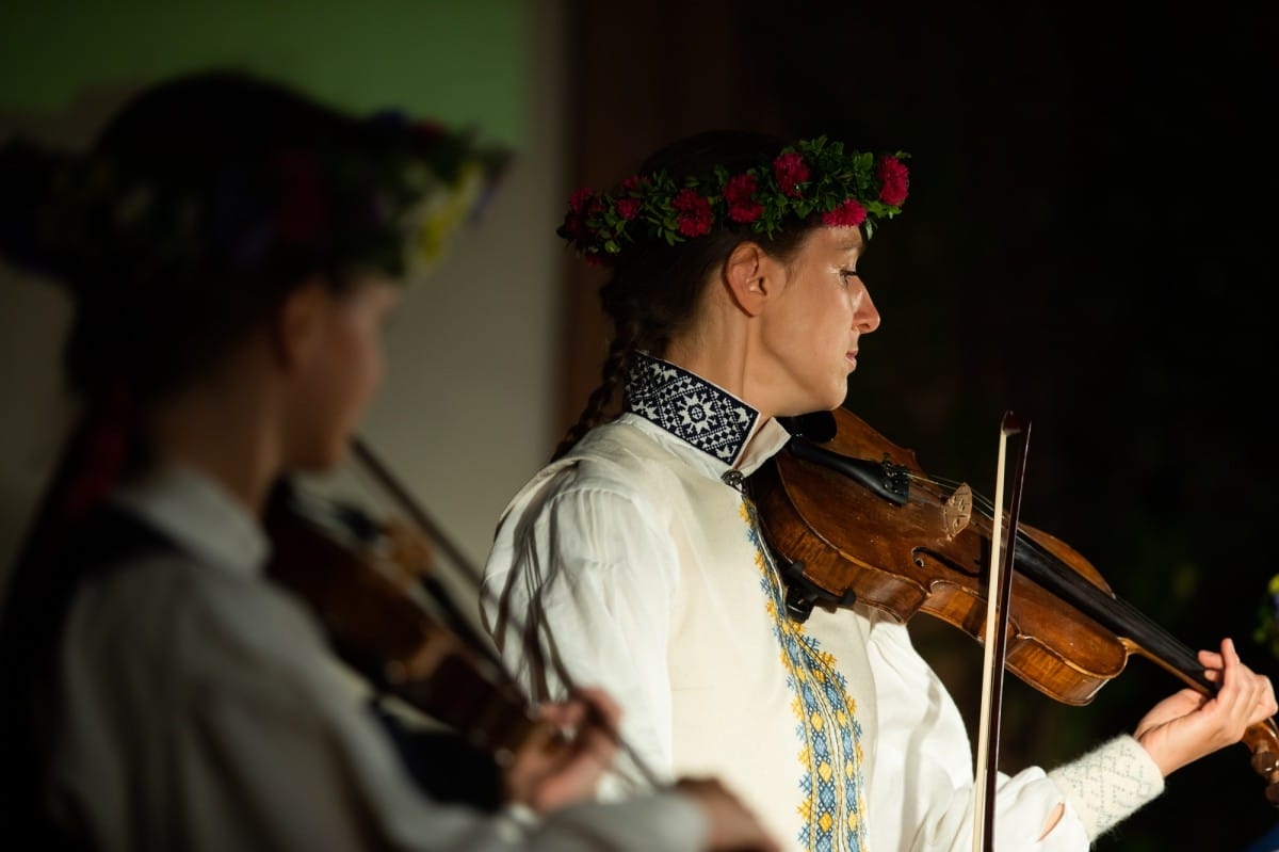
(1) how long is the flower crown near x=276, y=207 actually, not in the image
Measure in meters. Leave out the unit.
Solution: 0.26
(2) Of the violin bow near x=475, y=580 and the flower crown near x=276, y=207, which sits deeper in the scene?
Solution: violin bow
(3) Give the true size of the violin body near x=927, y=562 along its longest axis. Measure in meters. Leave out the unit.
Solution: 0.35
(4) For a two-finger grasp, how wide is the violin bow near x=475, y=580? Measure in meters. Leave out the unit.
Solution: 0.03
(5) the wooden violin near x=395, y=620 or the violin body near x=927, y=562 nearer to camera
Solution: wooden violin
